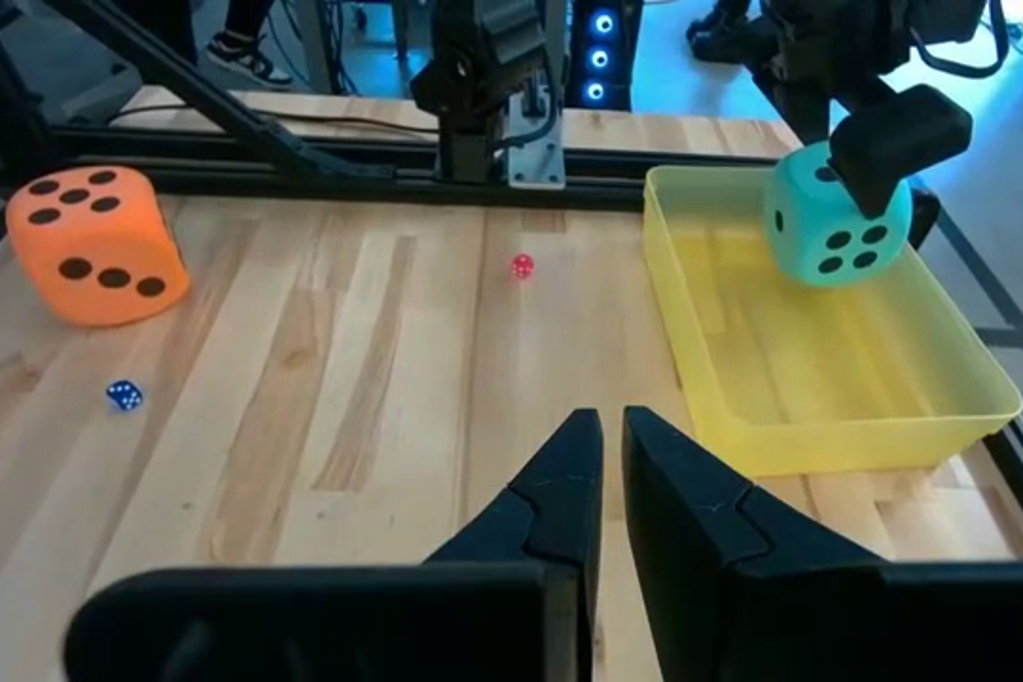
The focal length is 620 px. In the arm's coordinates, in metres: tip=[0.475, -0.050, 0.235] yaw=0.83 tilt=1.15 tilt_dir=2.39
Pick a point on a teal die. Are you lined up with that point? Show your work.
Teal die: at (832, 216)
Going straight down, the gripper lands: below the image
Offset right in the image ≈ 0.170 m
Offset up in the image ≈ 0.279 m
Image right, in the arm's axes = (cos(yaw), sin(yaw)) = (cos(0.83), sin(0.83)) = (0.675, 0.738)
Image up, in the arm's axes = (-sin(yaw), cos(yaw)) = (-0.738, 0.675)
Move = offset right × image right + offset up × image up = 0.170 × (0.675, 0.738) + 0.279 × (-0.738, 0.675) = (-0.091, 0.314) m
New position = tip + move = (0.475, -0.050) + (-0.091, 0.314) = (0.384, 0.264) m
Distance to move = √((-0.091)² + 0.314²) = 0.327 m
Lined up (within 0.02 m)? 0.327 ≥ 0.02, so no
